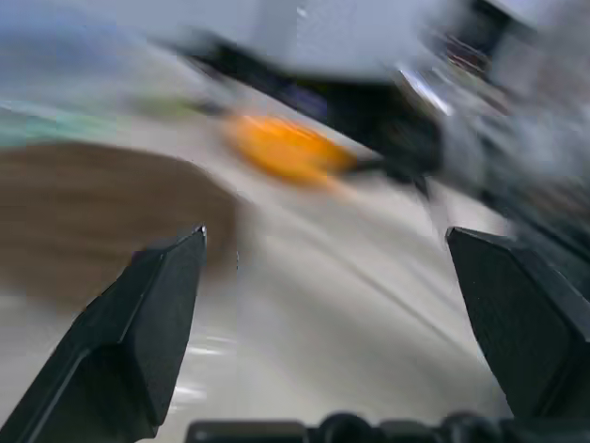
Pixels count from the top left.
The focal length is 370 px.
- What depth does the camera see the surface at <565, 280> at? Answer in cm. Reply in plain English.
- About 6.9 cm.
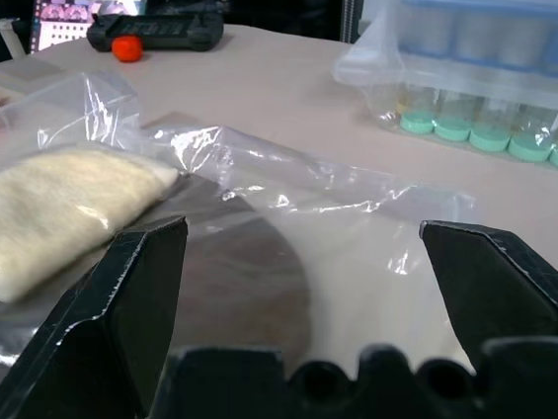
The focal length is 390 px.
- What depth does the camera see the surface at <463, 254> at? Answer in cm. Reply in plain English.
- About 8.1 cm.
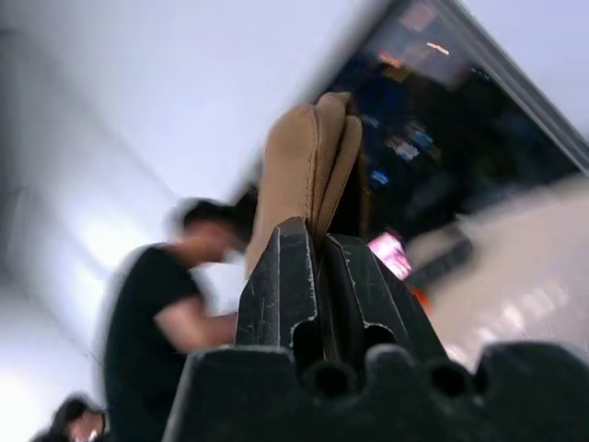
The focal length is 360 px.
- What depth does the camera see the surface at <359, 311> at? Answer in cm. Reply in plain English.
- About 6.8 cm.
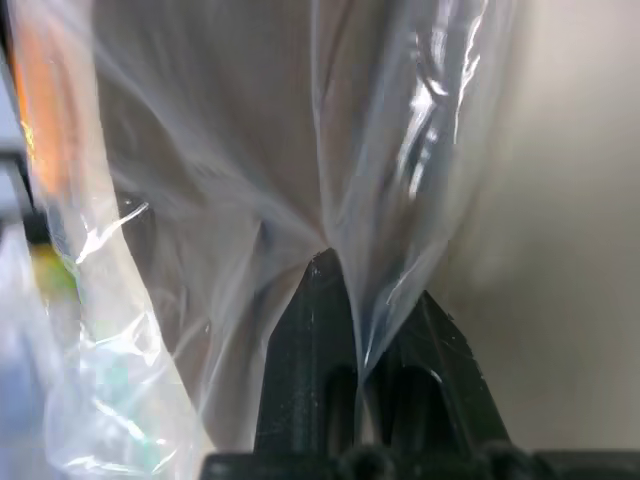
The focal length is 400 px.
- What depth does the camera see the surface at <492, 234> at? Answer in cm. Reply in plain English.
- About 8.2 cm.
